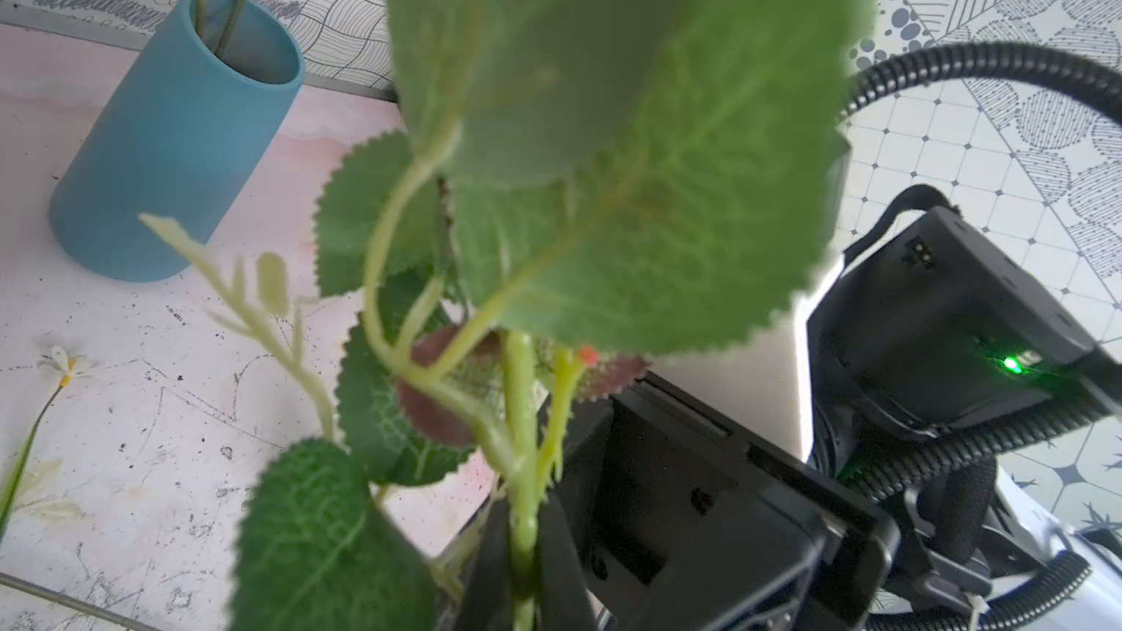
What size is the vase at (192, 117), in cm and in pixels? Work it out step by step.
Physical size ≈ 21.7 cm
Edges: (93, 270), (263, 9)
Size in pixels = √((263 - 93)² + (270 - 9)²) = 311 px
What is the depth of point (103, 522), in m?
0.311
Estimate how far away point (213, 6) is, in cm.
29.1
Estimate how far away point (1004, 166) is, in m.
0.553
